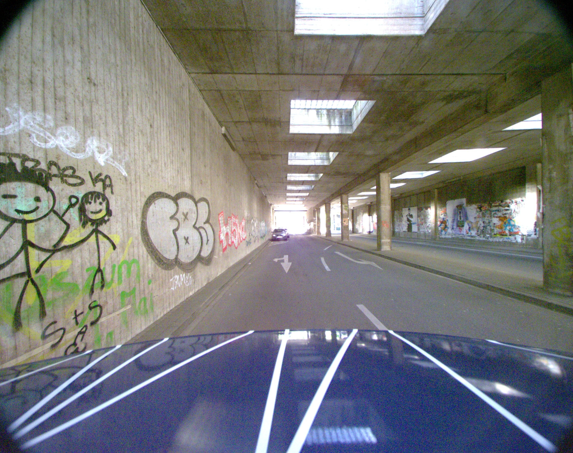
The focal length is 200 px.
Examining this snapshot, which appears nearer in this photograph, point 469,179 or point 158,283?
point 158,283

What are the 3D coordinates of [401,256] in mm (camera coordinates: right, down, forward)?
(5318, 1276, 9394)

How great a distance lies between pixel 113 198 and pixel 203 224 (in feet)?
8.77

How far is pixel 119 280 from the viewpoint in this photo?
2556 mm

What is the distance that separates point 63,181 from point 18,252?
0.73 meters

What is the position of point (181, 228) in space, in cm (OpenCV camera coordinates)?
(-217, -1, 410)

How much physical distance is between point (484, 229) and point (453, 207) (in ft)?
10.2

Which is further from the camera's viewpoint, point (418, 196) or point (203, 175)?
point (418, 196)

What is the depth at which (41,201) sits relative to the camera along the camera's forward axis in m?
1.77

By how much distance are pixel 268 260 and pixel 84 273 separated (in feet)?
26.8

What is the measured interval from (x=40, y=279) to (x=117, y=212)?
1.05m

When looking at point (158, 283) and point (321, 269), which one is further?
point (321, 269)

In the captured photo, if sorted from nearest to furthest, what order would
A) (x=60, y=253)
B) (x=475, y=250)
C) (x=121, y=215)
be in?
1. (x=60, y=253)
2. (x=121, y=215)
3. (x=475, y=250)

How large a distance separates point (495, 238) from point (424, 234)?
6610 millimetres

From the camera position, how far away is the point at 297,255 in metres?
11.7

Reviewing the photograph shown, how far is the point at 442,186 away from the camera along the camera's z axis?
16.8 metres

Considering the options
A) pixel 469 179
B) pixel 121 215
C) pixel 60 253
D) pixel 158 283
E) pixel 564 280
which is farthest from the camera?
pixel 469 179

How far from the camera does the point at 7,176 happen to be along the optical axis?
1.55m

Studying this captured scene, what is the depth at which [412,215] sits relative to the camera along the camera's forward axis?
21294 millimetres

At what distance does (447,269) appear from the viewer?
21.6 ft

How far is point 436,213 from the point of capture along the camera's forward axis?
1761 centimetres

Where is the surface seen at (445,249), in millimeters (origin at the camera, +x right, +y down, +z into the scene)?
(9754, 1299, 12457)

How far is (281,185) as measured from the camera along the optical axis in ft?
52.2
